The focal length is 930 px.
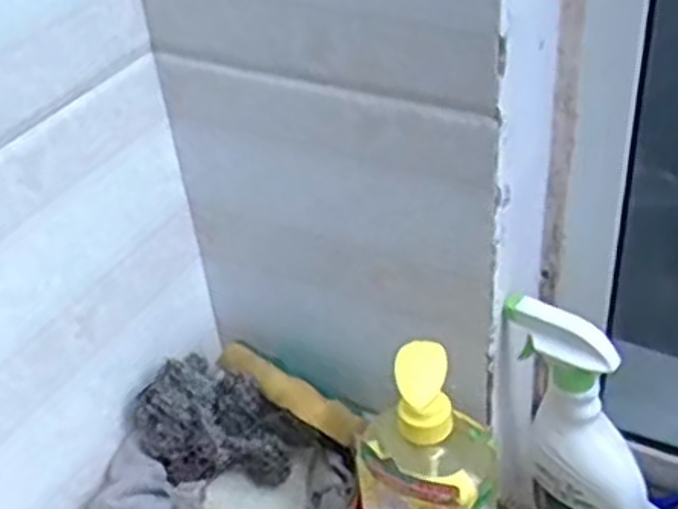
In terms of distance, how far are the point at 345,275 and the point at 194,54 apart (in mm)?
186

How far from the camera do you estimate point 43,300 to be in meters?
0.621

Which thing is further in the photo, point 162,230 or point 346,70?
point 162,230

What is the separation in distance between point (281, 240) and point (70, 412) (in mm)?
192

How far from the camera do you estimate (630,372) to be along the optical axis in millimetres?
899

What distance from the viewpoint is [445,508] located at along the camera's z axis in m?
0.610

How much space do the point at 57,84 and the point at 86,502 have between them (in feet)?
1.013

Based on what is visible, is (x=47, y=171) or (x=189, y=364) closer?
(x=47, y=171)

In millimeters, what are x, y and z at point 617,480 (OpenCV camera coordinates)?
(212, 172, 685)

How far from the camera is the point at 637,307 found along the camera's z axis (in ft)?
2.989

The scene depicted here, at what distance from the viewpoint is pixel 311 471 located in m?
0.759

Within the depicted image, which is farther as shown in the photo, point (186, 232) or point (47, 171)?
point (186, 232)

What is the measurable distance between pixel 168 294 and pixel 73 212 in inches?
5.40

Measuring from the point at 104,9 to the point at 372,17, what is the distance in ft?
0.573

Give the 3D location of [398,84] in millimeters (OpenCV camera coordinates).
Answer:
(36, -102, 566)

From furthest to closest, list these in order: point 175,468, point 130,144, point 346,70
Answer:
point 175,468
point 130,144
point 346,70

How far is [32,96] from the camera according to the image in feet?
1.881

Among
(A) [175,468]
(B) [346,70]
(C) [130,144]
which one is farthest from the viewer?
(A) [175,468]

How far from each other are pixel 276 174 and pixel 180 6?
12.5 cm

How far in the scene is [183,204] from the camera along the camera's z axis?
2.384ft

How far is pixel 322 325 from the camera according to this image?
73.7cm

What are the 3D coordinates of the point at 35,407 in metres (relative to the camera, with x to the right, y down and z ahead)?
(-0.201, 0.103, 0.638)

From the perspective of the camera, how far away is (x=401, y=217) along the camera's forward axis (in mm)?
626
